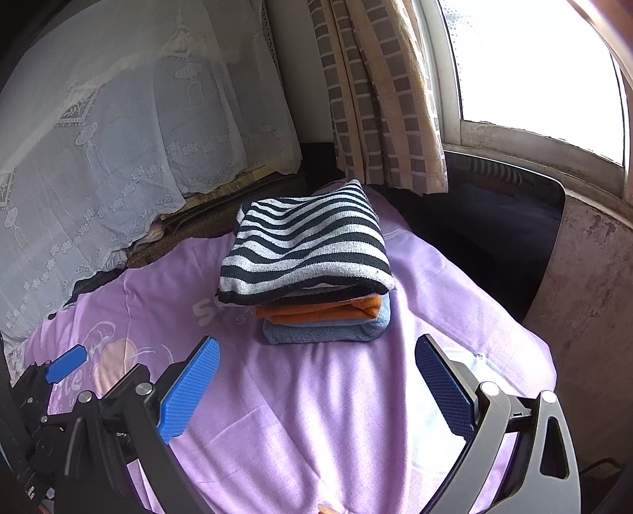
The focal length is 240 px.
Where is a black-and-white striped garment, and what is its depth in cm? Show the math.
Location: (313, 248)
Edge pixels: (220, 269), (381, 234)
Size in pixels = √((381 - 220)² + (269 - 234)²) = 165 px
Actual size ≈ 18.6 cm
Distance from the camera = focal length · actual size / size in pixels = 240 · 18.6 / 165 = 27.1 cm
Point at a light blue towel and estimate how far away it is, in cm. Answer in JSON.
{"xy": [277, 334], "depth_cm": 33.1}
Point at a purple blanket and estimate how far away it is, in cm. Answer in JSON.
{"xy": [339, 425], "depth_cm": 22.7}
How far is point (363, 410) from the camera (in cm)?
23.7
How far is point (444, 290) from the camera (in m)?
0.342
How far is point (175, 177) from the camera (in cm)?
62.2
